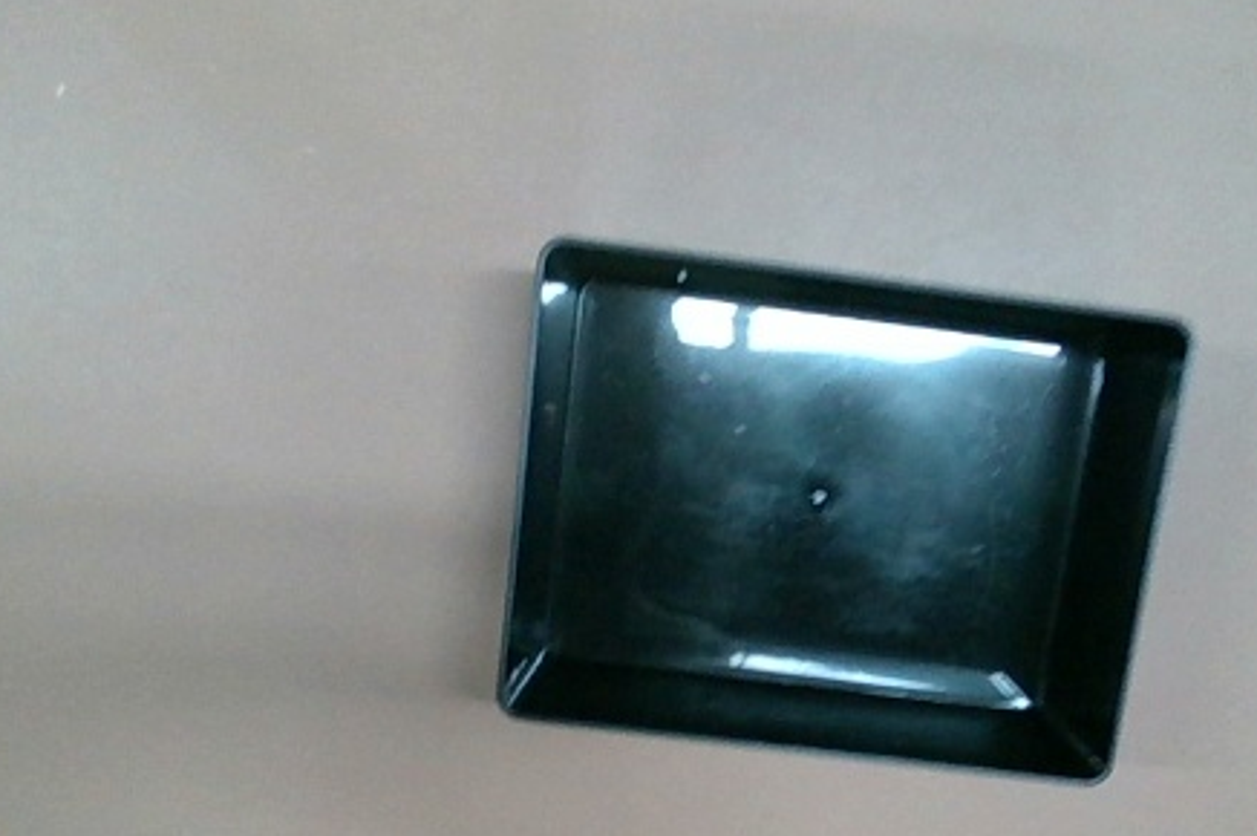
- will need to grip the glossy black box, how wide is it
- approx. 13.4 inches
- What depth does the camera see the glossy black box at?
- approx. 25.8 inches
